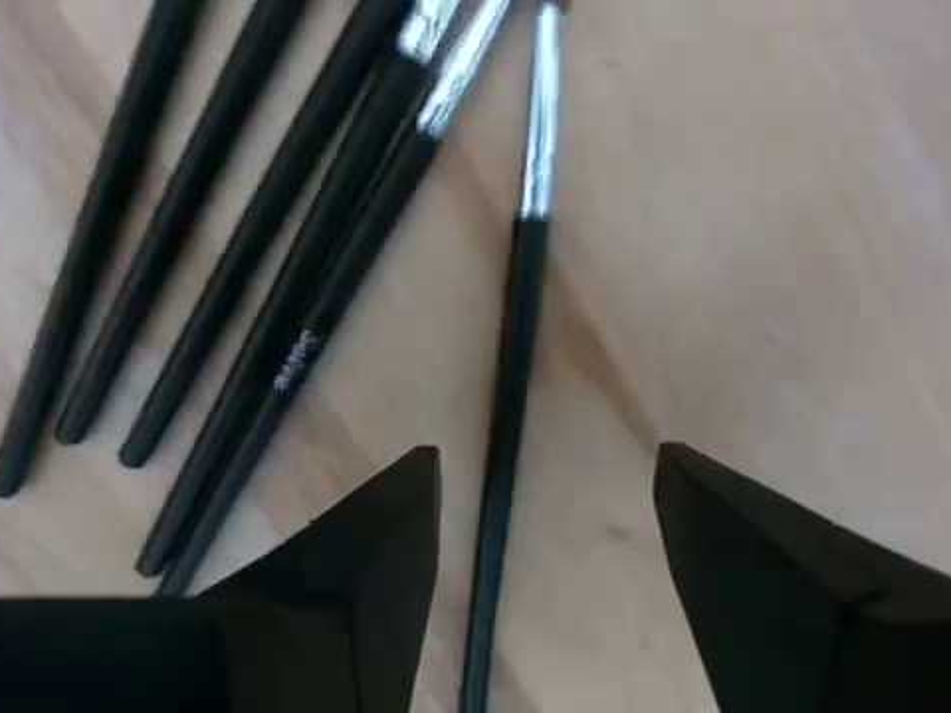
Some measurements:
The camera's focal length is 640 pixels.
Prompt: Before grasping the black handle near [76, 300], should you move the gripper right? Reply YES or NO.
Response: NO

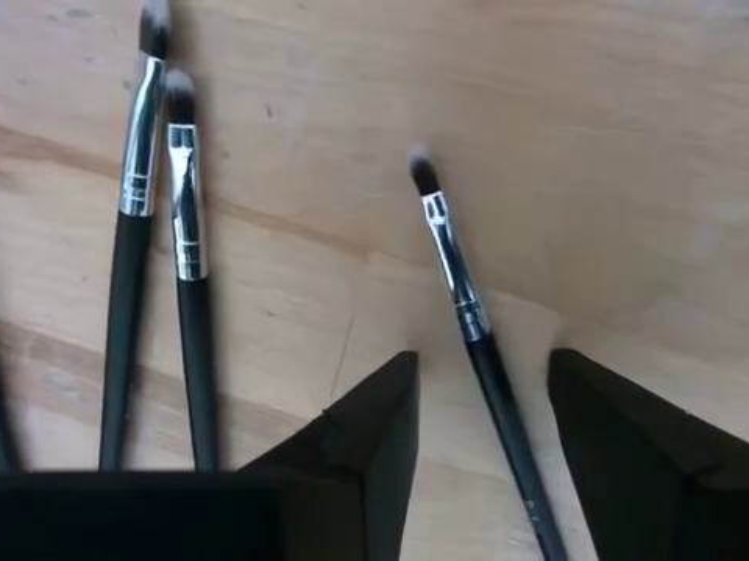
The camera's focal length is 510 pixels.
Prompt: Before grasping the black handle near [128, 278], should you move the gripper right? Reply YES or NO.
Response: NO

